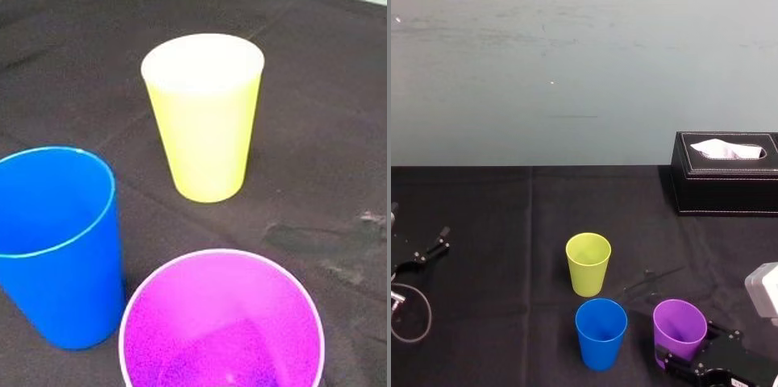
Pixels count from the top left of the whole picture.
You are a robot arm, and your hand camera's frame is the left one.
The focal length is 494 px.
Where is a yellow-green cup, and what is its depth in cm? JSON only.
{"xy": [201, 119], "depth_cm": 24.9}
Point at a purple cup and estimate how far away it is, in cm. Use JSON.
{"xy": [222, 357], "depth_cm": 18.9}
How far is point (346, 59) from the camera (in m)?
0.41
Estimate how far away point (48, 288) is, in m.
0.19
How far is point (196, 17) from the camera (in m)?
0.49
